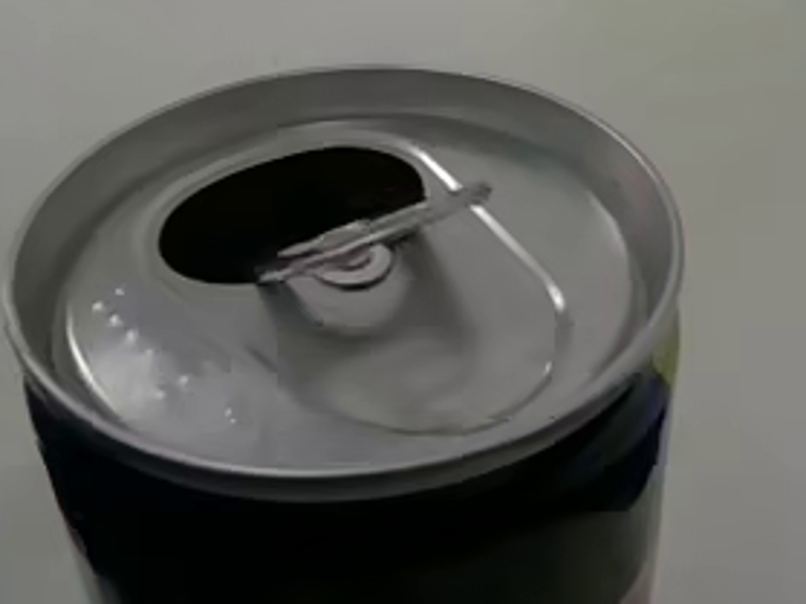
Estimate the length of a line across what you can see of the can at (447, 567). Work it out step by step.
Physical size ~ 4.4 cm
Opposite edges: (88, 567), (651, 567)
Size in pixels = 651 - 88 = 563 px
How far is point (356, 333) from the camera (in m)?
0.08
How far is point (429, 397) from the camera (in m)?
0.08
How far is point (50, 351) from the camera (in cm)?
8.3
